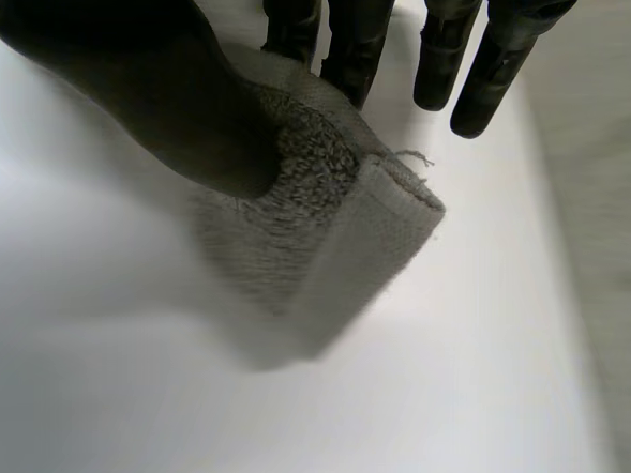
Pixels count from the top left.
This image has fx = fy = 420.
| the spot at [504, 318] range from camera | 45.0 centimeters |
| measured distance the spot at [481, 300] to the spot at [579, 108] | 33.9 centimeters |
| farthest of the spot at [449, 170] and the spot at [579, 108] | the spot at [579, 108] |
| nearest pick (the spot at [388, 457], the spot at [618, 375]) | the spot at [388, 457] |
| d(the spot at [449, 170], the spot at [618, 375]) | 33.5 centimeters |
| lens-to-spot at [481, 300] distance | 43.0 centimeters |
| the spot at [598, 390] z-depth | 53.1 centimeters |
